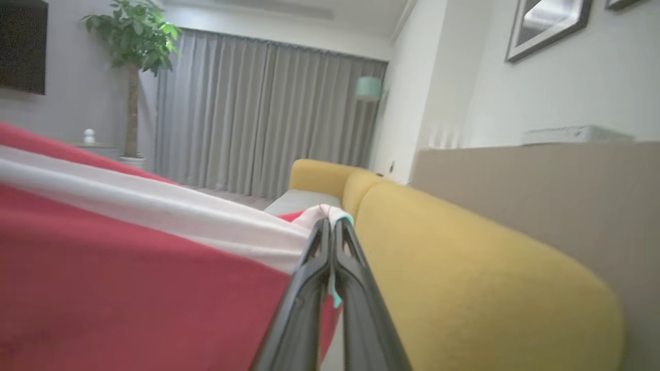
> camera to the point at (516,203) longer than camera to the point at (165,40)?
no
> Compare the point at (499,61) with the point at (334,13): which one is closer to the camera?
the point at (499,61)
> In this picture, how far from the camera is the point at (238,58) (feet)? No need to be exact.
11 ft
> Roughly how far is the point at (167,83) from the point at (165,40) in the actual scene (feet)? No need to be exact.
3 ft
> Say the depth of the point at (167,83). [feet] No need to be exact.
11 ft
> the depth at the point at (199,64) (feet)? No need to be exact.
11 ft
